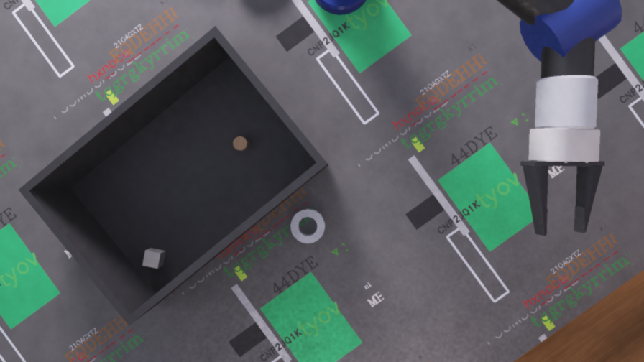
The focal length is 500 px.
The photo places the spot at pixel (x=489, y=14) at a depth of 83.9 cm.
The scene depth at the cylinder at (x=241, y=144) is 83.0 cm.
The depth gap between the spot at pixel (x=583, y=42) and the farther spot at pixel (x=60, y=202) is 20.5 cm.
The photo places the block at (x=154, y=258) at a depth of 83.1 cm.
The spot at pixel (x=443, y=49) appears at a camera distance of 84.2 cm.
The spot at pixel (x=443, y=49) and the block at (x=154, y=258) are 59.6 cm apart.
